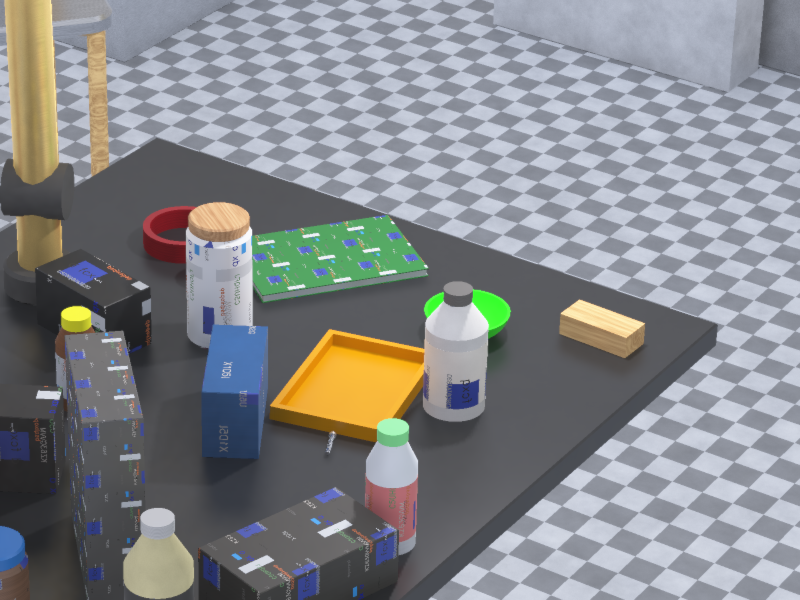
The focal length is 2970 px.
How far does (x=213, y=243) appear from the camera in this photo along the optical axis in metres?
3.103

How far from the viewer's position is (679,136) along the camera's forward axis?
5193mm

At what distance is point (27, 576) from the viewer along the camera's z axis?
268.8 centimetres

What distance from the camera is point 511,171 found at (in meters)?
5.063

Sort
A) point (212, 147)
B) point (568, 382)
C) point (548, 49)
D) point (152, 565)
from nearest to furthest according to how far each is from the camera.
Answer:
point (152, 565), point (568, 382), point (212, 147), point (548, 49)

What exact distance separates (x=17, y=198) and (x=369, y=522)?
0.638 metres

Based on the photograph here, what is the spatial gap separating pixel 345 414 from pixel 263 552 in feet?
1.135

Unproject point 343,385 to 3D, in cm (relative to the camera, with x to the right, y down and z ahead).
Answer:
(-5.9, 8.9, 311.1)

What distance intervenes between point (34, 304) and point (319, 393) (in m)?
0.359

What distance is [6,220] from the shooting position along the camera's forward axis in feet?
15.973

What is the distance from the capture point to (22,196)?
10.460ft

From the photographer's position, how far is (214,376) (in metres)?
2.978

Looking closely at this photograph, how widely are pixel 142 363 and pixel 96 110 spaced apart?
145.8cm

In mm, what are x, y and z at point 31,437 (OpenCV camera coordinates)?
(-359, 134, 2894)

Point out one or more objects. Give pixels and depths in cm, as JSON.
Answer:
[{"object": "jar", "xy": [218, 269], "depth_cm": 311.4}]

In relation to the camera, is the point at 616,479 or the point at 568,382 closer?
the point at 568,382

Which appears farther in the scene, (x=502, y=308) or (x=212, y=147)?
(x=212, y=147)

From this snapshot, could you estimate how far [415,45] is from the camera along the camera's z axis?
5492mm
